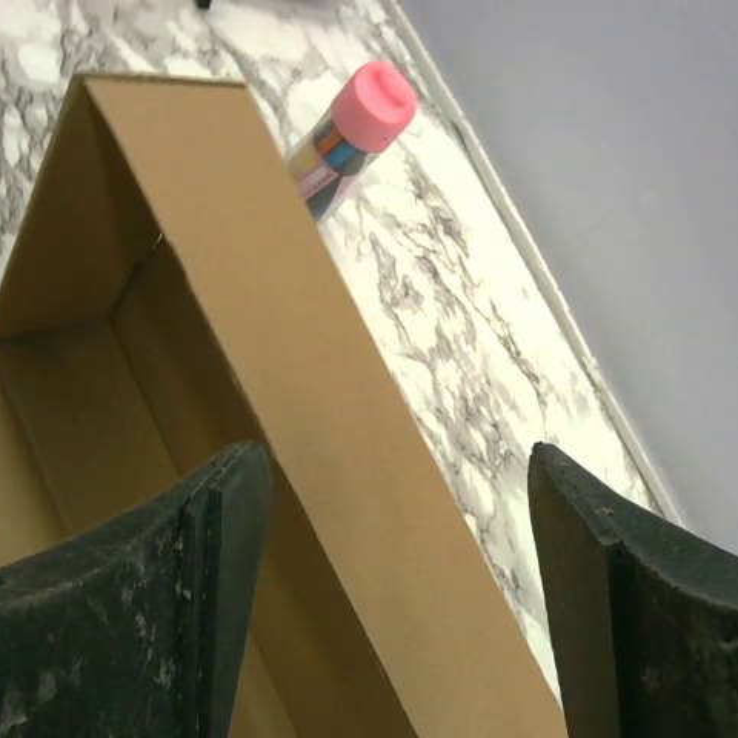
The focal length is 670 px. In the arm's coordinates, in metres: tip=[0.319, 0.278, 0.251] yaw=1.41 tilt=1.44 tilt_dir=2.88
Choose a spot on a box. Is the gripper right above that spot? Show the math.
Box: pixel (179, 345)
Spot straight below the gripper: (116, 616)
Offset right in the image ≈ -0.012 m (measured parallel to the ground, though from here the point appears right of the landing spot)
Offset up in the image ≈ 0.116 m
Image right, in the arm's axes = (cos(yaw), sin(yaw)) = (cos(1.41), sin(1.41)) = (0.160, 0.987)
Image up, in the arm's axes = (-sin(yaw), cos(yaw)) = (-0.987, 0.160)
Move = offset right × image right + offset up × image up = -0.012 × (0.160, 0.987) + 0.116 × (-0.987, 0.160) = (-0.116, 0.007) m
Target = tip + move = (0.319, 0.278) + (-0.116, 0.007) = (0.203, 0.285) m
Distance to move = √((-0.116)² + 0.007²) = 0.116 m
Lined up (within 0.02 m)? 0.116 ≥ 0.02, so no
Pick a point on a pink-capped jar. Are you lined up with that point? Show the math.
Pink-capped jar: pixel (365, 122)
Spot straight below the gripper: (116, 616)
Offset right in the image ≈ 0.049 m
Offset up in the image ≈ 0.259 m
Image right, in the arm's axes = (cos(yaw), sin(yaw)) = (cos(1.41), sin(1.41)) = (0.160, 0.987)
Image up, in the arm's axes = (-sin(yaw), cos(yaw)) = (-0.987, 0.160)
Move = offset right × image right + offset up × image up = 0.049 × (0.160, 0.987) + 0.259 × (-0.987, 0.160) = (-0.248, 0.090) m
Target = tip + move = (0.319, 0.278) + (-0.248, 0.090) = (0.071, 0.368) m
Distance to move = √((-0.248)² + 0.090²) = 0.264 m
Lined up (within 0.02 m)? 0.264 ≥ 0.02, so no
